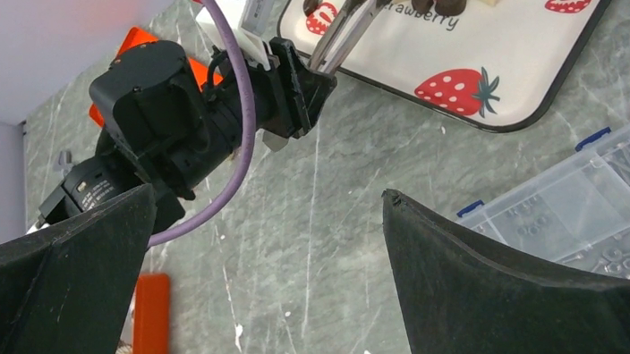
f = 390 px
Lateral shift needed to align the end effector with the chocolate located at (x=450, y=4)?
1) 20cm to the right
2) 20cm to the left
1
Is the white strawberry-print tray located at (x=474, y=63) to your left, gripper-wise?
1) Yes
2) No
2
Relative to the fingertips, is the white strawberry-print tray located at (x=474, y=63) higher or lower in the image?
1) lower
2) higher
2
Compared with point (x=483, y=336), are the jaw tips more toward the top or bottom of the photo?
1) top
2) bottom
1
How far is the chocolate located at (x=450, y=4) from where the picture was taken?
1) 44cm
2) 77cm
1
